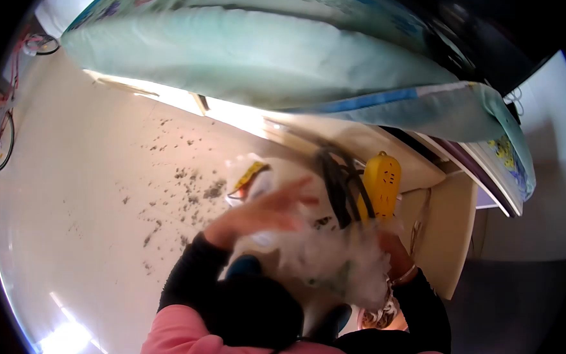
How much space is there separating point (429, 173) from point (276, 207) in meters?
0.35

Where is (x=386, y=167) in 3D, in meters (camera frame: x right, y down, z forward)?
(0.161, -0.016, 0.278)

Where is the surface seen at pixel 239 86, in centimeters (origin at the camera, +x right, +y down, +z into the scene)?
(-6.3, -13.0, 25.7)

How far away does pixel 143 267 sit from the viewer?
48.5cm

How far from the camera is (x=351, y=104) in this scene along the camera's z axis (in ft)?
0.67

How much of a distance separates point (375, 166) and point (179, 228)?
0.55 meters

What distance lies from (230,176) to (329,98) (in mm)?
278

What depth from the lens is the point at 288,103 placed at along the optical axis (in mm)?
262

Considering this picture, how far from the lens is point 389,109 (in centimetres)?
19.5

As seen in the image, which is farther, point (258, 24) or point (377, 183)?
point (377, 183)

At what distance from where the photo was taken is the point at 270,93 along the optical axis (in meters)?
0.26

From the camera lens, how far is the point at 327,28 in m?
0.16

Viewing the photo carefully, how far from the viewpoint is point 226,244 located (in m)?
0.29

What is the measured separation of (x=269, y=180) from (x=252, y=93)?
0.726 ft

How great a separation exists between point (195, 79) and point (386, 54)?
275 mm

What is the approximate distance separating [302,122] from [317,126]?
3.3 centimetres

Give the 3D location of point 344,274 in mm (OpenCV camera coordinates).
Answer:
(85, 135, 241)

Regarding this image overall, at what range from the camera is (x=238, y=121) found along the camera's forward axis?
0.53 meters

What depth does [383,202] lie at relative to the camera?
0.28 meters
